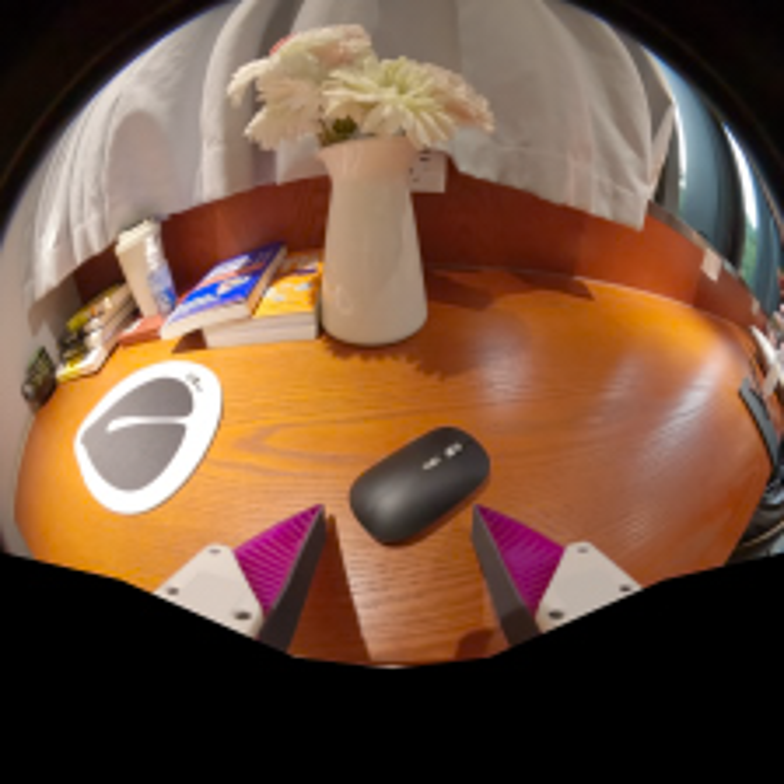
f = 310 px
The estimated depth of the wooden table at (526, 386) from the camera is 0.295 m.
To fit around the black mouse at (418, 488), the fingers should spread 0.058 m.
The white vase at (372, 239) appears at a camera distance of 0.271 m.
